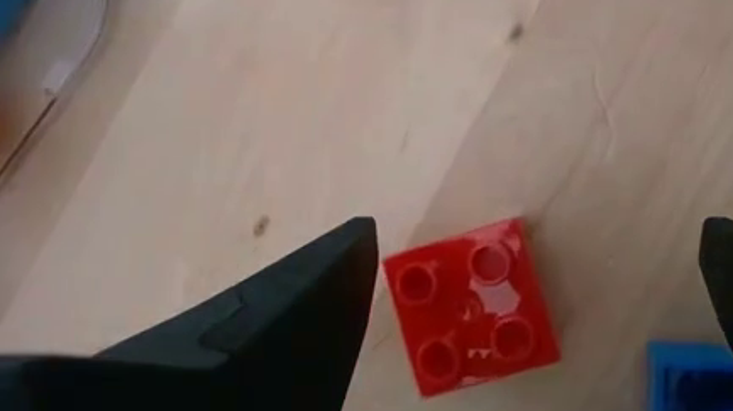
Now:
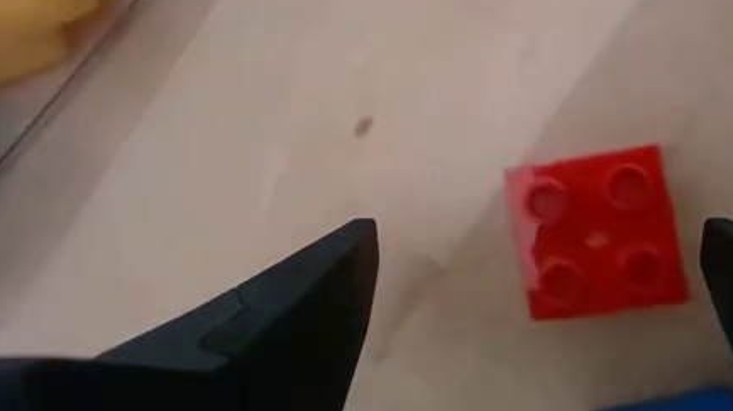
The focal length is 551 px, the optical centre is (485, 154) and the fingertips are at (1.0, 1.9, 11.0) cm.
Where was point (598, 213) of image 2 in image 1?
[471, 288]
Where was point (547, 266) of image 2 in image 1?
[425, 346]
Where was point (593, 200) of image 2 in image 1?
[466, 277]
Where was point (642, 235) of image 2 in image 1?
[510, 306]
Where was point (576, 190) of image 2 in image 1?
[450, 269]
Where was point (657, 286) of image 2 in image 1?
[527, 352]
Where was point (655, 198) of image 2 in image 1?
[521, 270]
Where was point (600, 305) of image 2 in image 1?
[477, 376]
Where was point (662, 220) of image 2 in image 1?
[528, 290]
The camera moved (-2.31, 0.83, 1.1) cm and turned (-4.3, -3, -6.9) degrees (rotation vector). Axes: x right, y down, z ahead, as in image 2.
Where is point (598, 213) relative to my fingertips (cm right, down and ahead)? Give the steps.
In image 1: (471, 288)
Lens distortion: small
Corrected for the turn = (471, 288) rotated by (4.3, 3, 6.9) degrees = (487, 244)
Parallax in x = 487 - 598 = -111 px
Pixels from centre = 487 - 485 = 2 px
Depth = (focal length * move right - pixels from centre * move ahead) / parallax = (551 * (-2.31) - 2 * 1.1) / (-111) = (-1272.81 - 2.2) / (-111) = -1275.01 / (-111) = 11.5 cm
Right of the camera = (x - centre x) * depth / focal length = (598 - 485) * 11.5 / 551 = 2.4 cm
Down from the camera = (y - centre y) * depth / focal length = (213 - 154) * 11.5 / 551 = 1.2 cm
Offset = (right, down, depth) - fingertips = (2.4, 1.2, 11.5) - (1.0, 1.9, 11.0) = (1.4, -0.7, 0.5) cm
Is that point where the fingertips would close? maybe
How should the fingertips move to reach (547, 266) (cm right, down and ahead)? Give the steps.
In image 1: (425, 346)
Lens distortion: small
Corrected for the turn = (425, 346) rotated by (4.3, 3, 6.9) degrees = (435, 293)
Parallax in x = 435 - 547 = -112 px
Pixels from centre = 435 - 485 = -50 px
Depth = (focal length * move right - pixels from centre * move ahead) / parallax = (551 * (-2.31) - (-50) * 1.1) / (-112) = (-1272.81 - (-55)) / (-112) = -1217.81 / (-112) = 10.9 cm
Right of the camera = (x - centre x) * depth / focal length = (547 - 485) * 10.9 / 551 = 1.2 cm
Down from the camera = (y - centre y) * depth / focal length = (266 - 154) * 10.9 / 551 = 2.2 cm
Offset = (right, down, depth) - fingertips = (1.2, 2.2, 10.9) - (1.0, 1.9, 11.0) = (0.2, 0.3, -0.1) cm
Is that point where the fingertips would close? yes
